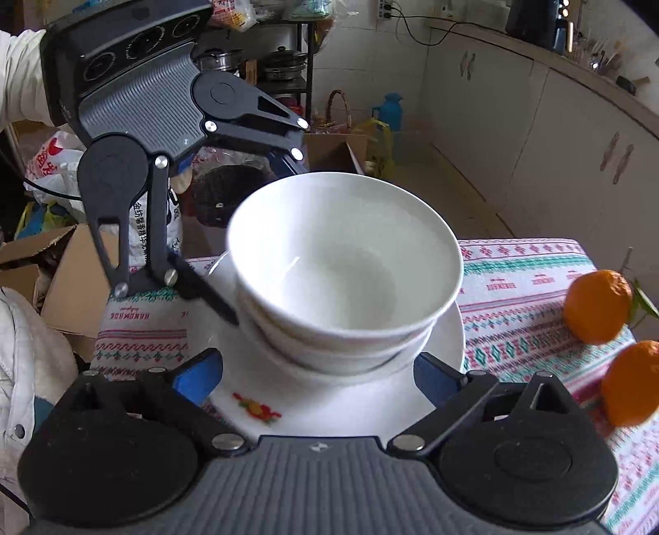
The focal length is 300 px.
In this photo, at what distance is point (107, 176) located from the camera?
4.82 inches

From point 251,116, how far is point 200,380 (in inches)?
6.33

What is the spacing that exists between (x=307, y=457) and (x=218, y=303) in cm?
12.5

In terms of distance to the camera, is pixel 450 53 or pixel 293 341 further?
pixel 450 53

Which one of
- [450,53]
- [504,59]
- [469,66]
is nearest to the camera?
[504,59]

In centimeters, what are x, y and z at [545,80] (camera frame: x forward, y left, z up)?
(66.5, -78.5, 70.1)

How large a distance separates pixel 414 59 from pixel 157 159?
1.765m

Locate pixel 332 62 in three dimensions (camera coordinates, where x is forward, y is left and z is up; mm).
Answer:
(1310, -69, 1154)

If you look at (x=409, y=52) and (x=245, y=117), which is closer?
(x=245, y=117)

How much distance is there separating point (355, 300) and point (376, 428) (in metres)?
0.091

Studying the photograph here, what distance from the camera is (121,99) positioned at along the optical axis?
0.394 ft

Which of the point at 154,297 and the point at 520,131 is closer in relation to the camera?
the point at 154,297

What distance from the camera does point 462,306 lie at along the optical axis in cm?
26.0

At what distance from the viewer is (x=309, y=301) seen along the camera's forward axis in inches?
5.89

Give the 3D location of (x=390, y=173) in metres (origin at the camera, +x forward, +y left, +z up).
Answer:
(1.197, -0.296, 0.452)

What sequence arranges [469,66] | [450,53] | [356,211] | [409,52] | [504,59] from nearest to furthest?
[356,211]
[504,59]
[469,66]
[450,53]
[409,52]

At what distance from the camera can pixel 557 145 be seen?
730 millimetres

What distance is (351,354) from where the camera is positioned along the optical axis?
0.400 ft

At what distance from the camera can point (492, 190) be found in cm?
114.4

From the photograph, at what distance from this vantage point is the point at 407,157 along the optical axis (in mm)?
1551

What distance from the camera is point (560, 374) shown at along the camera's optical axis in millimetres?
214

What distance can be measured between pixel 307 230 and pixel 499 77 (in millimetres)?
1318

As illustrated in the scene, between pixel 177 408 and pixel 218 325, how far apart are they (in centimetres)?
13.5
